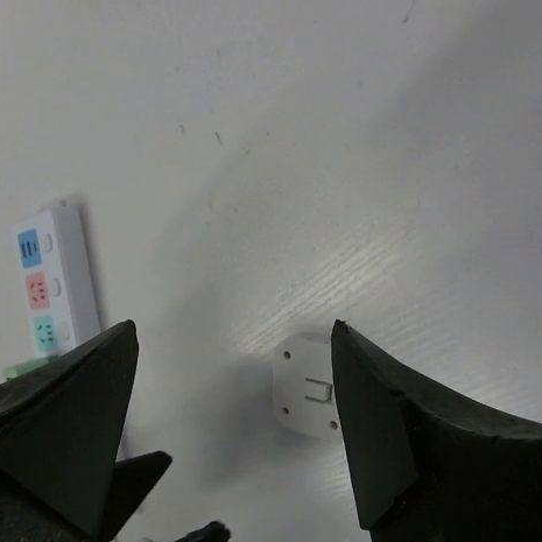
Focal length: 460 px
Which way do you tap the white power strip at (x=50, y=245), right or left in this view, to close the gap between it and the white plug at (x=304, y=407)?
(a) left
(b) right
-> b
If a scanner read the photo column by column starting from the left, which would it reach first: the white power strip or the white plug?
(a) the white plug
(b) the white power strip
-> b
